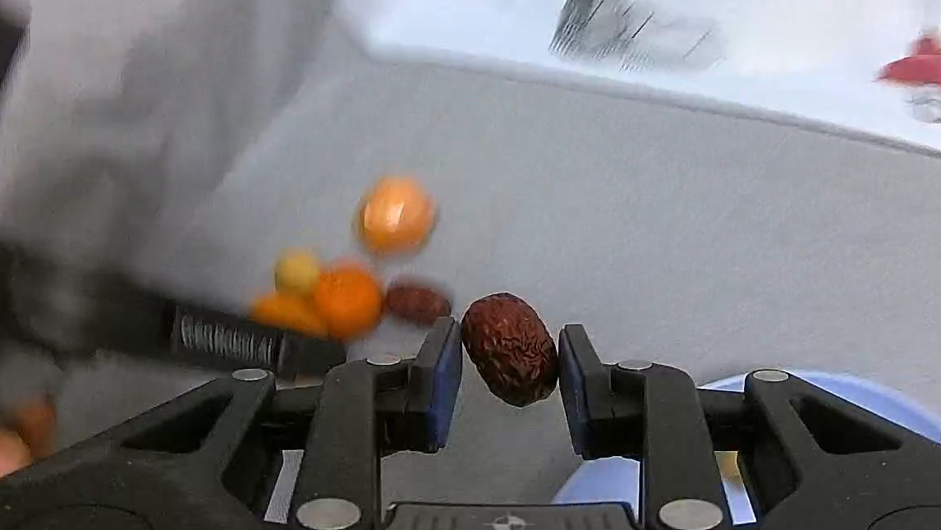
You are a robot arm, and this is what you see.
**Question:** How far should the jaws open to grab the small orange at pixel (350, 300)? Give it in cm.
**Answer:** Approx. 3.2 cm.

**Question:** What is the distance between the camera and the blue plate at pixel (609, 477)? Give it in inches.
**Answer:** Approx. 8.5 in.

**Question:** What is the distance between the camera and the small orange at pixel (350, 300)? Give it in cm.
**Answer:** Approx. 28.2 cm.

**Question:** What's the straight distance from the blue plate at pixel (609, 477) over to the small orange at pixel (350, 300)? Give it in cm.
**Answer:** Approx. 14.3 cm.

